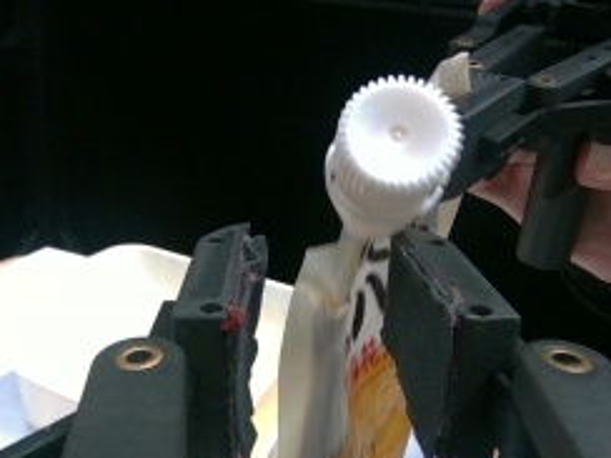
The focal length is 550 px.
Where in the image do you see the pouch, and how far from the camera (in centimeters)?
[339,454], 14.1 centimeters

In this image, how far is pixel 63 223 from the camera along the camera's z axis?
1.312m

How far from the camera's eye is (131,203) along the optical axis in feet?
4.089

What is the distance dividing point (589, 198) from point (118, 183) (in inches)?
45.34

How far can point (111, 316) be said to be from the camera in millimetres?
416

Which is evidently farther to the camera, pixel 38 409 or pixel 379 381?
pixel 38 409

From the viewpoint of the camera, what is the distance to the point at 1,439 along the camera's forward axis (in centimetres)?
33.5

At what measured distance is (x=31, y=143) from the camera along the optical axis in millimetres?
1263

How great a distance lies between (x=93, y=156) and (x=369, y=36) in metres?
0.688

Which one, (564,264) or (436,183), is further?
(564,264)

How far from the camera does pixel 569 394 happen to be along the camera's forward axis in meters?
0.062

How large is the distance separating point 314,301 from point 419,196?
3.5 cm

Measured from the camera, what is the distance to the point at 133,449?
0.053m

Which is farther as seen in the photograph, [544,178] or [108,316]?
[108,316]

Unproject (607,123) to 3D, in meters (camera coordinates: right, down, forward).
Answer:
(0.088, -0.031, 0.166)

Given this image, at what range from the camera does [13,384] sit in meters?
0.388

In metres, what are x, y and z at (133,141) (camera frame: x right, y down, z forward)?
(-0.383, -0.194, 1.197)

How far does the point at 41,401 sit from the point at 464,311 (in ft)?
1.058
